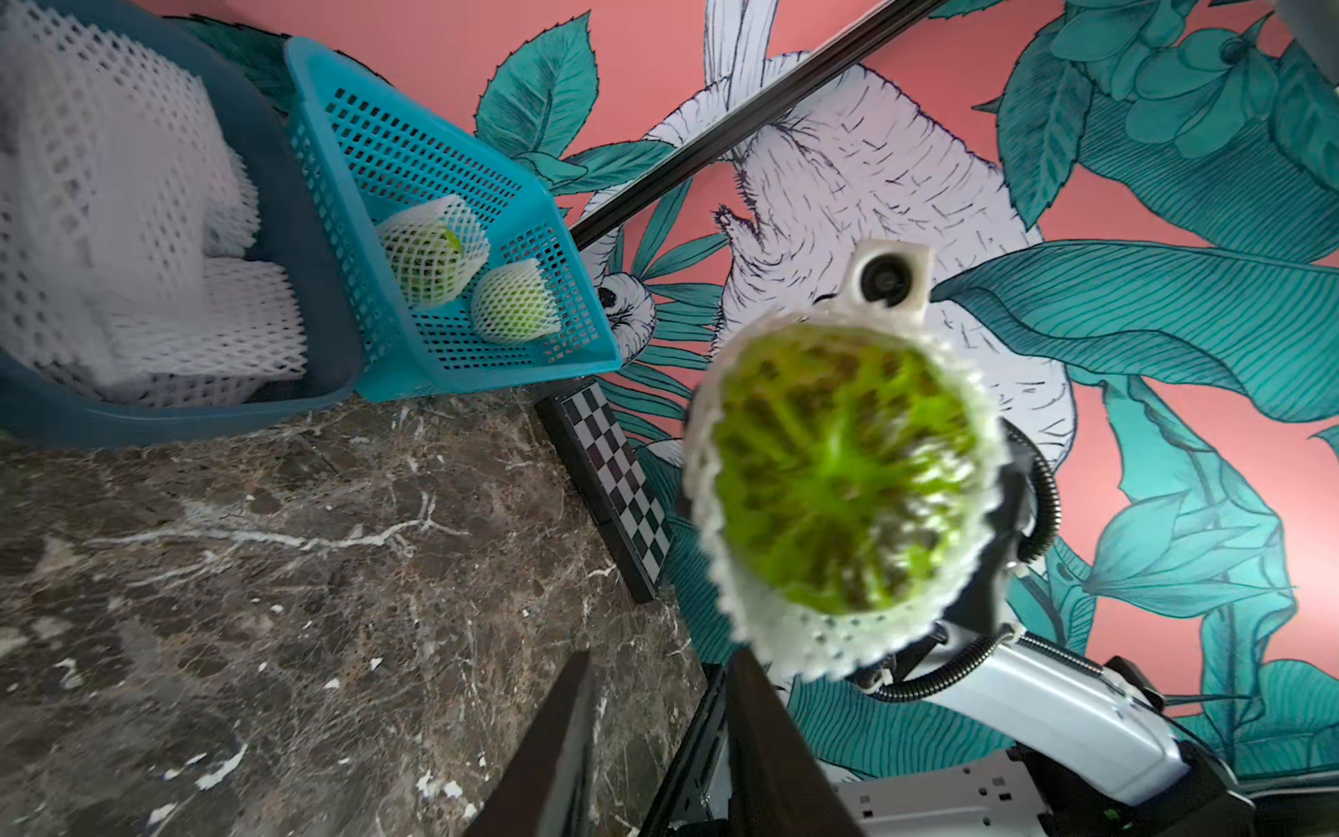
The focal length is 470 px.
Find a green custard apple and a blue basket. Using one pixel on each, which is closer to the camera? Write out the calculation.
Green custard apple: pixel (890, 475), depth ~ 11.3 cm
Blue basket: pixel (383, 155), depth ~ 43.6 cm
Compare the depths: 11.3 < 43.6
Answer: green custard apple
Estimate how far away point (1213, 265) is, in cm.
54.6
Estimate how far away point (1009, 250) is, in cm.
62.4
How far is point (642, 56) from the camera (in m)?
0.588
